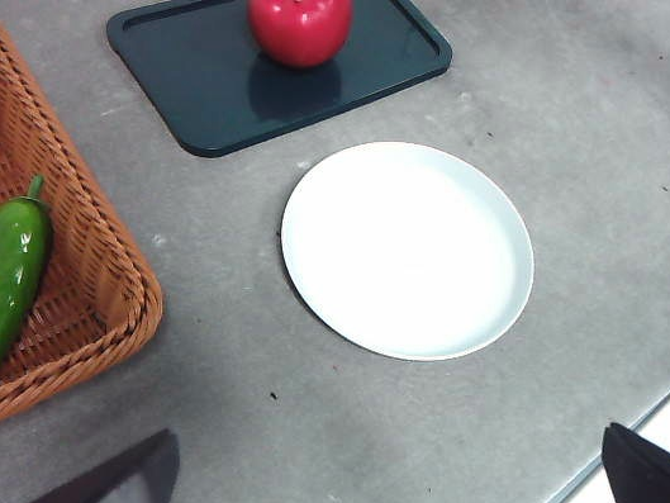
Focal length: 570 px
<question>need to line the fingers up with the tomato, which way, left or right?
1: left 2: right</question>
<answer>1</answer>
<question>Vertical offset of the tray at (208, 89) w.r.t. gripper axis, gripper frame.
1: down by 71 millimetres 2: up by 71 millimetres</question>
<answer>2</answer>
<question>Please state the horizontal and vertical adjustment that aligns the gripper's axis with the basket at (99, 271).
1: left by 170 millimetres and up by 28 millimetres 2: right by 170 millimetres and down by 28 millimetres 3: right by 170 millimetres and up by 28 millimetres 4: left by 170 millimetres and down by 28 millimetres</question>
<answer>4</answer>
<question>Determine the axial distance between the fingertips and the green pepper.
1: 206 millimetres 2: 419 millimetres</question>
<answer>1</answer>
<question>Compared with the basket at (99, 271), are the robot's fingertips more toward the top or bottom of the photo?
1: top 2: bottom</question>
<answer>2</answer>
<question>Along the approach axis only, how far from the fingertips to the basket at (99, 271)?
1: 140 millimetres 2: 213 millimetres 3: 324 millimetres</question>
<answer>2</answer>
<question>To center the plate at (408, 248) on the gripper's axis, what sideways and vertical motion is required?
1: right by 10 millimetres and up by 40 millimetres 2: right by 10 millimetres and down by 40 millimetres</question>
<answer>2</answer>
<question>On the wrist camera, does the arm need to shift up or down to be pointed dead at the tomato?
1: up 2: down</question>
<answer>1</answer>
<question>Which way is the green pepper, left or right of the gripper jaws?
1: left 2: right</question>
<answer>1</answer>
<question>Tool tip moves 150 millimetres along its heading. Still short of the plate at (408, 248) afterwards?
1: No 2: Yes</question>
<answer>2</answer>
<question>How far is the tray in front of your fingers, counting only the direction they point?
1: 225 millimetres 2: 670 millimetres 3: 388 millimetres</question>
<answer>3</answer>
